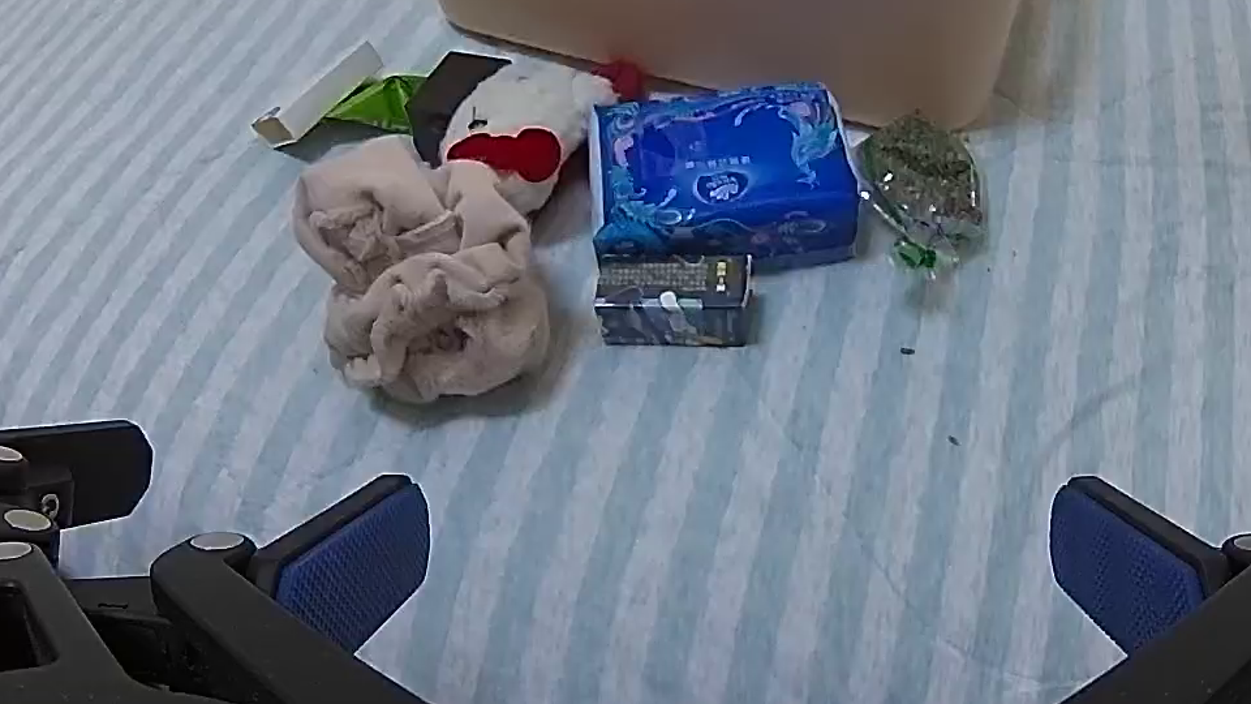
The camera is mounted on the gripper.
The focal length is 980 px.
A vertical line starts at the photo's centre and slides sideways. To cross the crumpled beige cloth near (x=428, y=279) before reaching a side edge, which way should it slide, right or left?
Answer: left
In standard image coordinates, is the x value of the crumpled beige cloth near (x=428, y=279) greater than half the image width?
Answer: no
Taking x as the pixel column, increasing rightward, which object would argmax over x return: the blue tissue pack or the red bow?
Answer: the blue tissue pack
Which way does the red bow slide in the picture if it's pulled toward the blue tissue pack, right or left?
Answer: right
